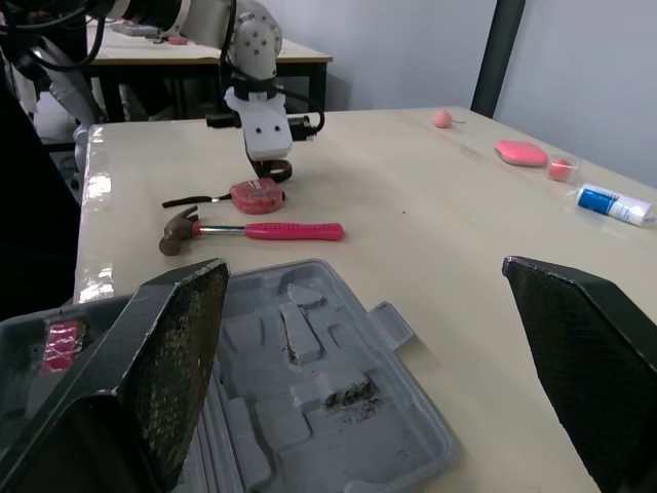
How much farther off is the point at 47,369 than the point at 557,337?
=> 167 mm
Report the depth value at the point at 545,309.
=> 84 mm
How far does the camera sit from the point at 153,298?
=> 69 mm
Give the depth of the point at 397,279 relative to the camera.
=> 367 mm
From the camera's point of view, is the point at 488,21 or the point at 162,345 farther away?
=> the point at 488,21
